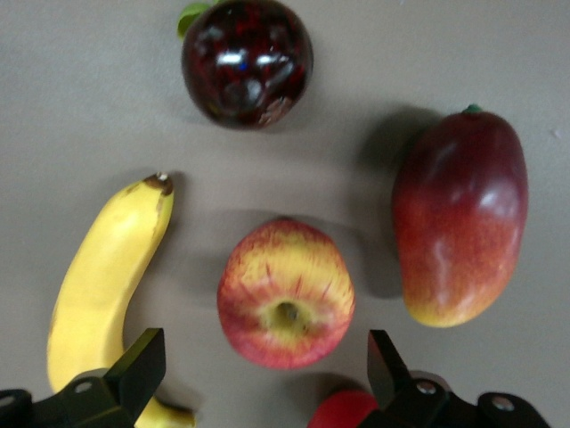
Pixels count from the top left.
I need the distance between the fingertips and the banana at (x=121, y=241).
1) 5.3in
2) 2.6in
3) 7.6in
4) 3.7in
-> 4
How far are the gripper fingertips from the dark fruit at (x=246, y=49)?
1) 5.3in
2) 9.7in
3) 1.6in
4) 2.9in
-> 1
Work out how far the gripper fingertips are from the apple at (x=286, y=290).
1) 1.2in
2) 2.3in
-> 1
